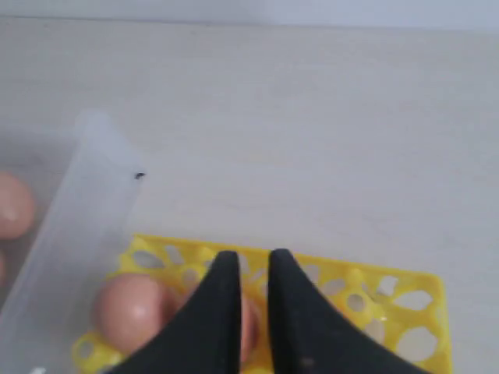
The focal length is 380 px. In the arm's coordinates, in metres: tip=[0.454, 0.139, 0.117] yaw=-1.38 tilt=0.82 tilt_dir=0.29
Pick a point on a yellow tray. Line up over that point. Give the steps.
Yellow tray: at (398, 305)
Where the gripper would land: (265, 313)
Error right in the image: about 0.076 m
Error up in the image: about 0.007 m
Image right, in the arm's axes = (cos(yaw), sin(yaw)) = (cos(-1.38), sin(-1.38)) = (0.190, -0.982)
Image up, in the arm's axes = (-sin(yaw), cos(yaw)) = (0.982, 0.190)
Move = error right * image right + error up * image up = 0.076 * (0.190, -0.982) + 0.007 * (0.982, 0.190) = (0.021, -0.073) m
New position = tip + move = (0.454, 0.139) + (0.021, -0.073) = (0.475, 0.066) m
Length of the move = sqrt(0.021^2 + (-0.073)^2) = 0.076 m
Lined up already (within 0.02 m)? 0.076 >= 0.02, so no
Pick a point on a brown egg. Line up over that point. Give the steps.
Brown egg: at (18, 208)
Where the gripper would land: (265, 313)
Error right in the image: about -0.172 m
Error up in the image: about 0.073 m
Image right, in the arm's axes = (cos(yaw), sin(yaw)) = (cos(-1.38), sin(-1.38)) = (0.190, -0.982)
Image up, in the arm's axes = (-sin(yaw), cos(yaw)) = (0.982, 0.190)
Move = error right * image right + error up * image up = -0.172 * (0.190, -0.982) + 0.073 * (0.982, 0.190) = (0.039, 0.183) m
New position = tip + move = (0.454, 0.139) + (0.039, 0.183) = (0.493, 0.322) m
Length of the move = sqrt(0.039^2 + 0.183^2) = 0.187 m
Lined up already (within 0.02 m)? 0.187 >= 0.02, so no
